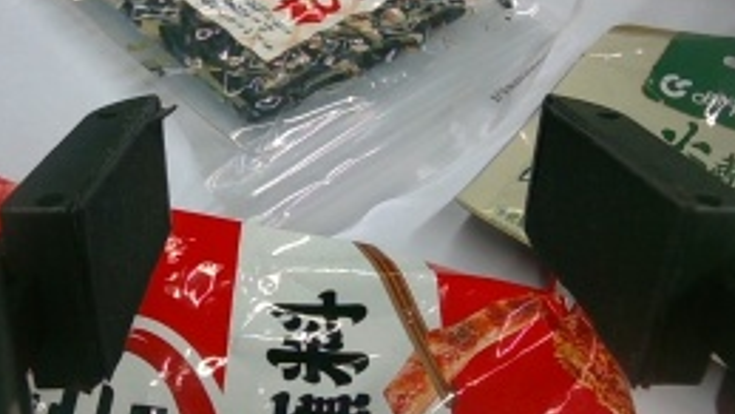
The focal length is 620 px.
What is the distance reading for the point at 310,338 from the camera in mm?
169

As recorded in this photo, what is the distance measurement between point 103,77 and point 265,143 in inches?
2.97

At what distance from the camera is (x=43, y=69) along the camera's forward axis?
9.06 inches

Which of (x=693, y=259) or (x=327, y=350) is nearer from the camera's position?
(x=693, y=259)

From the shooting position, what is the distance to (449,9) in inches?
11.26

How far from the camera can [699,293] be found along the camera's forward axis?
3.23 inches

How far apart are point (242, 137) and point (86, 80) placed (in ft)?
0.238

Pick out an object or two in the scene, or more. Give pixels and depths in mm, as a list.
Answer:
- red pouch [350, 392]: 162 mm

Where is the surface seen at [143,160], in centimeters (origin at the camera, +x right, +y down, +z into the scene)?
(-3.5, -0.7, 9.4)

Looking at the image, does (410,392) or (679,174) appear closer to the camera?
(679,174)

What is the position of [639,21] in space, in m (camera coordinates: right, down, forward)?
(0.142, -0.098, 0.329)

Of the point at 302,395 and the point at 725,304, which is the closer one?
the point at 725,304

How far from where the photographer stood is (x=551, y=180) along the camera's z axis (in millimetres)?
105

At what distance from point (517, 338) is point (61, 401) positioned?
11.7 cm

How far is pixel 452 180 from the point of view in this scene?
232 mm

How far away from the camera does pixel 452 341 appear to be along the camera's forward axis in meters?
0.172

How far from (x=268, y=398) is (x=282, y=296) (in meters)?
0.029

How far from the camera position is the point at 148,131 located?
9.6 cm
